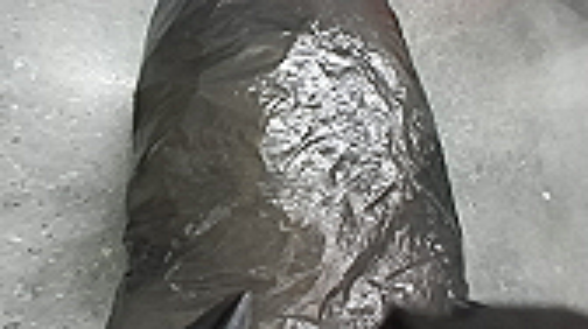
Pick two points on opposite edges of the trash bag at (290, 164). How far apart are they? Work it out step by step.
Physical size ≈ 21.0 cm
Edge pixels: (138, 164), (442, 164)
Size in the image = 442 − 138 = 304 px
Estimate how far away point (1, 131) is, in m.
0.285
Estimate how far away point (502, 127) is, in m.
0.727
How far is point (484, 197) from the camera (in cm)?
65.6
